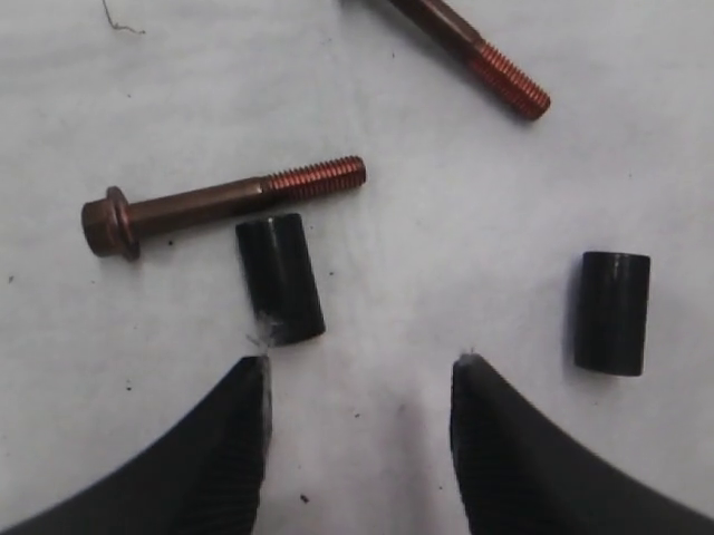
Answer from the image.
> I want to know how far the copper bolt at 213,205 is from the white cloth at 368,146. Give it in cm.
Roughly 4.9 centimeters.
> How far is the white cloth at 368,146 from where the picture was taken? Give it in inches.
Roughly 6.4 inches.
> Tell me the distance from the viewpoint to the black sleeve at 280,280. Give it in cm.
Roughly 14.5 centimeters.
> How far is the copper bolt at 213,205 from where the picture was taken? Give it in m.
Roughly 0.149 meters.
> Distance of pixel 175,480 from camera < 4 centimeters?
No.
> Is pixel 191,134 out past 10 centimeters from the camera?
Yes.
